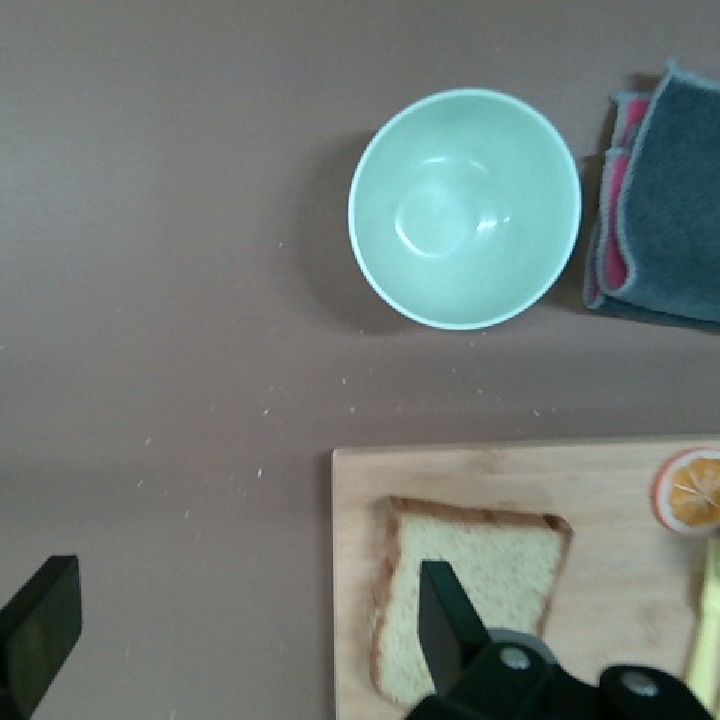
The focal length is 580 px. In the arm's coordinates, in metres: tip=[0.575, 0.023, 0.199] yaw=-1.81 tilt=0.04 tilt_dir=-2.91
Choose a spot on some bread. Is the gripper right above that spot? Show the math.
Bread: pixel (504, 554)
Where the gripper would land: (267, 408)
Error right in the picture ≈ 0.145 m
Error up in the picture ≈ -0.088 m
Picture right, in the arm's axes = (cos(yaw), sin(yaw)) = (cos(-1.81), sin(-1.81)) = (-0.237, -0.972)
Picture up, in the arm's axes = (-sin(yaw), cos(yaw)) = (0.972, -0.237)
Move = error right × picture right + error up × picture up = 0.145 × (-0.237, -0.972) + (-0.088) × (0.972, -0.237) = (-0.120, -0.120) m
New position = tip + move = (0.575, 0.023) + (-0.120, -0.120) = (0.455, -0.097) m
Distance to move = √((-0.120)² + (-0.120)²) = 0.170 m
Lined up (within 0.02 m)? 0.170 ≥ 0.02, so no
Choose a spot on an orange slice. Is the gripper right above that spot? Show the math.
Orange slice: pixel (698, 491)
Where the gripper would land: (267, 408)
Error right in the picture ≈ 0.273 m
Error up in the picture ≈ -0.054 m
Picture right, in the arm's axes = (cos(yaw), sin(yaw)) = (cos(-1.81), sin(-1.81)) = (-0.237, -0.972)
Picture up, in the arm's axes = (-sin(yaw), cos(yaw)) = (0.972, -0.237)
Move = error right × picture right + error up × picture up = 0.273 × (-0.237, -0.972) + (-0.054) × (0.972, -0.237) = (-0.117, -0.253) m
New position = tip + move = (0.575, 0.023) + (-0.117, -0.253) = (0.458, -0.230) m
Distance to move = √((-0.117)² + (-0.253)²) = 0.279 m
Lined up (within 0.02 m)? 0.279 ≥ 0.02, so no
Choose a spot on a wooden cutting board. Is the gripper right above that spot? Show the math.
Wooden cutting board: pixel (624, 603)
Where the gripper would land: (267, 408)
Error right in the picture ≈ 0.236 m
Error up in the picture ≈ -0.135 m
Picture right, in the arm's axes = (cos(yaw), sin(yaw)) = (cos(-1.81), sin(-1.81)) = (-0.237, -0.972)
Picture up, in the arm's axes = (-sin(yaw), cos(yaw)) = (0.972, -0.237)
Move = error right × picture right + error up × picture up = 0.236 × (-0.237, -0.972) + (-0.135) × (0.972, -0.237) = (-0.187, -0.197) m
New position = tip + move = (0.575, 0.023) + (-0.187, -0.197) = (0.388, -0.174) m
Distance to move = √((-0.187)² + (-0.197)²) = 0.272 m
Lined up (within 0.02 m)? 0.272 ≥ 0.02, so no
